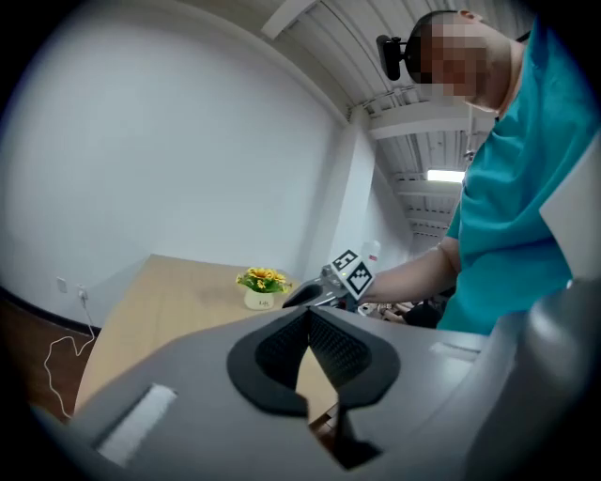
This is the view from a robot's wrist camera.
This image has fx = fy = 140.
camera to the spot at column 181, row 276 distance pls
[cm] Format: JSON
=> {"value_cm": 53.8}
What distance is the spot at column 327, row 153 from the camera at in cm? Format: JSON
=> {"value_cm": 137.0}
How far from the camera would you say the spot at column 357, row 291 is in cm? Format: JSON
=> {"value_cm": 25.2}
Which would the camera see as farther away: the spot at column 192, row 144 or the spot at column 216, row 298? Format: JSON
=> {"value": "spot at column 192, row 144"}
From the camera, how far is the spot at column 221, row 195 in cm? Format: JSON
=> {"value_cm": 84.0}
